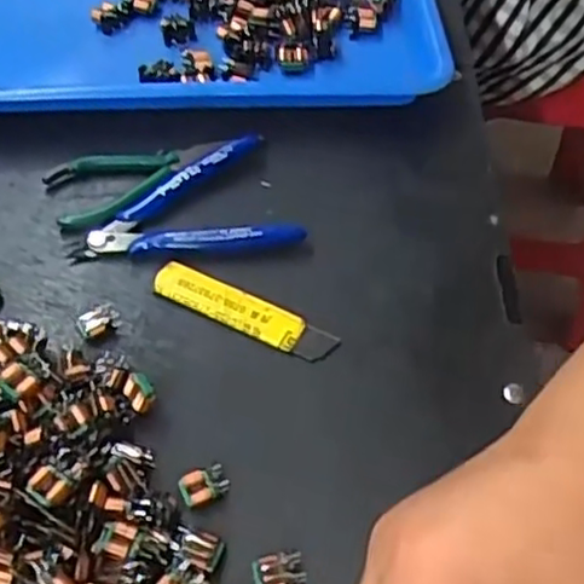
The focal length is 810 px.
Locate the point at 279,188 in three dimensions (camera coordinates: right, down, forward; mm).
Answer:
(-7, -58, 451)

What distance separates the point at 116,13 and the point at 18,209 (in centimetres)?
16.6

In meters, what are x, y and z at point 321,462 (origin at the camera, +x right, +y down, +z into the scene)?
(0.013, 0.075, 0.356)

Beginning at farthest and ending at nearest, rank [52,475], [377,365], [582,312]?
1. [582,312]
2. [377,365]
3. [52,475]

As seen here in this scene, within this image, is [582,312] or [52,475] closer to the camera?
[52,475]

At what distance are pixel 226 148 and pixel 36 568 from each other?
9.94 inches

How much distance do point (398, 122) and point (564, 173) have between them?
3.156 feet

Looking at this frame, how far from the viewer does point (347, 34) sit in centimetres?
52.9

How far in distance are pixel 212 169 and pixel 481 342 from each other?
0.172 meters

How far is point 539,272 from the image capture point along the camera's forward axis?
1161mm

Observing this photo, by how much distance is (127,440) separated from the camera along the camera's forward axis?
35.9cm

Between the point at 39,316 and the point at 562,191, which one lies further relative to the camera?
the point at 562,191

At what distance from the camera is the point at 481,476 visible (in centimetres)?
26.4

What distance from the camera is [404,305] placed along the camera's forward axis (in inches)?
16.28

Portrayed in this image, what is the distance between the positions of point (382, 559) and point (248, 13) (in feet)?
1.232

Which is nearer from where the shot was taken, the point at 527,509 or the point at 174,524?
the point at 527,509

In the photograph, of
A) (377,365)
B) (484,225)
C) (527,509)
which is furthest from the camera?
(484,225)

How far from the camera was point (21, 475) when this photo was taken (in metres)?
0.308

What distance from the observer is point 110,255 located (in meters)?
0.422

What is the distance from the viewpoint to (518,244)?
1.084 meters

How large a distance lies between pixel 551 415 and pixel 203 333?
6.90 inches

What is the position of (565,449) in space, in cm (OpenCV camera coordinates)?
(9.0, 5.1, 26.8)

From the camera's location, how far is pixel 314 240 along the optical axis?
1.412 feet
